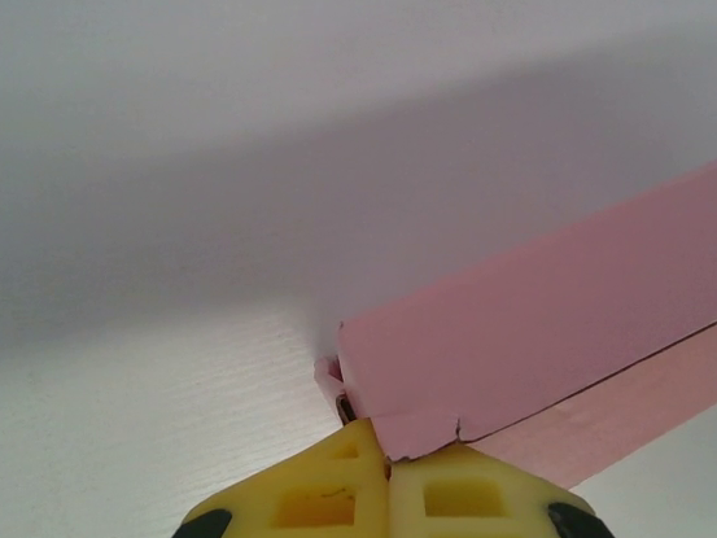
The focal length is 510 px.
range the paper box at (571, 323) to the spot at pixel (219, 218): 0.140m
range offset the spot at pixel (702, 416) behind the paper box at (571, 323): 0.138m
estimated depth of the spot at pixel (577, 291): 0.095m
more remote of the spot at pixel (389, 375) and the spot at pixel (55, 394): the spot at pixel (55, 394)
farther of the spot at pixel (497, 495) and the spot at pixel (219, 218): the spot at pixel (219, 218)
